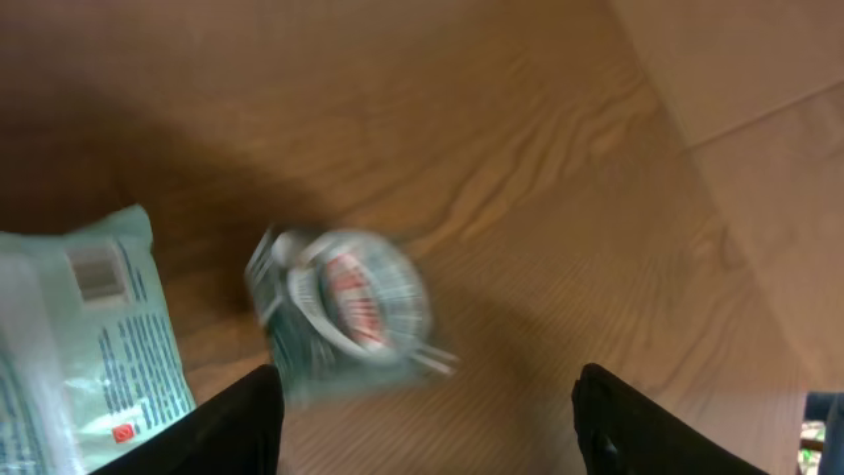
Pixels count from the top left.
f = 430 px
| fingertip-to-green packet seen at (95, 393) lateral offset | 0.107m to the left |
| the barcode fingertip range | 0.131m |
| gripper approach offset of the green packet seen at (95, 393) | 0.031m |
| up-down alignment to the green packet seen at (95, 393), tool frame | 0.034m down |
